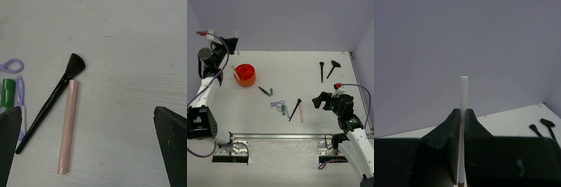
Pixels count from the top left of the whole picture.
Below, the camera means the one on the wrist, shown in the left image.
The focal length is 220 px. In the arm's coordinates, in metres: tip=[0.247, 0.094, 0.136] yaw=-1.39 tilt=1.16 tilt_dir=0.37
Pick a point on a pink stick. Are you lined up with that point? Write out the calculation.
Pink stick: pixel (68, 127)
Spot straight below the gripper: (134, 125)
Error right in the picture: about -0.090 m
Error up in the picture: about -0.001 m
Picture right, in the arm's axes = (cos(yaw), sin(yaw)) = (cos(-1.39), sin(-1.39)) = (0.180, -0.984)
Picture up, in the arm's axes = (-sin(yaw), cos(yaw)) = (0.984, 0.180)
Move = error right * picture right + error up * picture up = -0.090 * (0.180, -0.984) + (-0.001) * (0.984, 0.180) = (-0.017, 0.088) m
Target = tip + move = (0.247, 0.094) + (-0.017, 0.088) = (0.230, 0.182) m
Length of the move = sqrt((-0.017)^2 + 0.088^2) = 0.090 m
Lined up (within 0.02 m)? 0.090 >= 0.02, so no
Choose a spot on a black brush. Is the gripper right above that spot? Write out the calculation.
Black brush: pixel (51, 101)
Spot straight below the gripper: (134, 125)
Error right in the picture: about -0.118 m
Error up in the picture: about 0.038 m
Picture right, in the arm's axes = (cos(yaw), sin(yaw)) = (cos(-1.39), sin(-1.39)) = (0.180, -0.984)
Picture up, in the arm's axes = (-sin(yaw), cos(yaw)) = (0.984, 0.180)
Move = error right * picture right + error up * picture up = -0.118 * (0.180, -0.984) + 0.038 * (0.984, 0.180) = (0.016, 0.123) m
Target = tip + move = (0.247, 0.094) + (0.016, 0.123) = (0.263, 0.217) m
Length of the move = sqrt(0.016^2 + 0.123^2) = 0.124 m
Lined up (within 0.02 m)? 0.124 >= 0.02, so no
